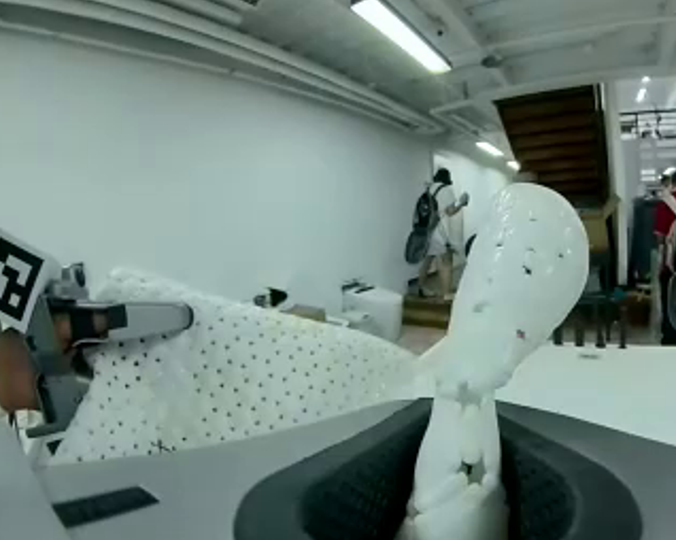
Prompt: Distance of the spot at [623, 69] relative to the spot at [564, 370]? [feet]
Response: 10.1 ft

Prompt: Can you tell me which is farther away, the spot at [326, 64] or the spot at [362, 245]?
Response: the spot at [362, 245]

Prompt: What's the camera depth reading for the spot at [426, 54]? [feet]
Response: 6.9 ft

Prompt: The spot at [564, 370] closer than the spot at [623, 69]?
Response: yes

Prompt: is the camera less than 20 ft away from the spot at [277, 105]
Response: yes

Prompt: Range to the spot at [311, 58]? [feet]
Response: 9.3 ft

Prompt: I want to know how far the spot at [362, 245] is from the spot at [311, 58]. [feet]
Response: 6.6 ft

Prompt: How far off is the spot at [426, 54] from the spot at [326, 64]? [feet]
Response: 4.1 ft

